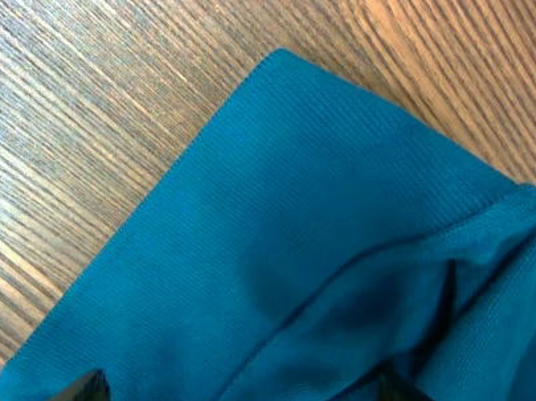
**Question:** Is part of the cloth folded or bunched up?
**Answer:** Yes, the cloth is folded and bunched up toward the lower right.

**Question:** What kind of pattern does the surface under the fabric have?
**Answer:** Streaky wood grain

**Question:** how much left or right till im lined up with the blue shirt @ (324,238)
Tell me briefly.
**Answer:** Probably 27 mm right.

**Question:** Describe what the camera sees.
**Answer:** A teal-blue piece of fabric lies on a brown surface that looks like wood. One corner is spread flat, while the lower right part is gathered into folds. Small dark shapes, possibly gripper tips, show at the bottom edge.

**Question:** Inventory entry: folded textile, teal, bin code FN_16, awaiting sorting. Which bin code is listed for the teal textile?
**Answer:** FN_16

